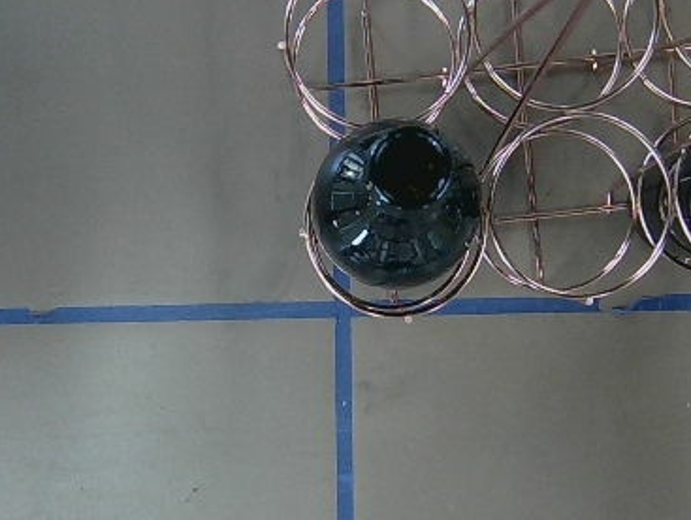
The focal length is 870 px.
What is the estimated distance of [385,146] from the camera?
0.889 ft

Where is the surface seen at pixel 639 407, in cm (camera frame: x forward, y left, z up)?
(52.2, -17.8, -9.0)

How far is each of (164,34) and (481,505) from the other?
1.123 feet

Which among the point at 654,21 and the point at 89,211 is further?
the point at 89,211

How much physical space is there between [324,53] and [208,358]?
7.72 inches

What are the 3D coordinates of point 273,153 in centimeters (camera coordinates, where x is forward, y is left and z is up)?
(52.7, 4.3, 6.3)

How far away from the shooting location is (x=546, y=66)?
519 millimetres

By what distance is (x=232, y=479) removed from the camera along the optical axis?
20.86 inches

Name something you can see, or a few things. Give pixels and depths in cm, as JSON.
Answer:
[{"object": "basket", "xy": [565, 59], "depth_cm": 51.9}]

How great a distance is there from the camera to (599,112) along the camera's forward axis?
0.494 m

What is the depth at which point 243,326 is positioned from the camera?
1.734ft

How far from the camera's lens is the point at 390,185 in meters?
0.271

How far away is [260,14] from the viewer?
52.6 cm

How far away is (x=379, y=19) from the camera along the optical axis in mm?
525

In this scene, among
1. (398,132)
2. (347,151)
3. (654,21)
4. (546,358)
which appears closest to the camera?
(398,132)

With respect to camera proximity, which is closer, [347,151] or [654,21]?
[347,151]

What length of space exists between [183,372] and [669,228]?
290mm

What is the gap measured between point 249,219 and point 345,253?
0.176 meters
